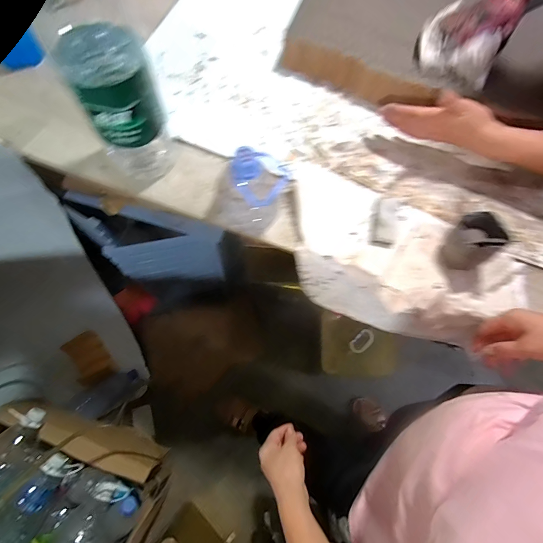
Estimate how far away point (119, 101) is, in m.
0.389
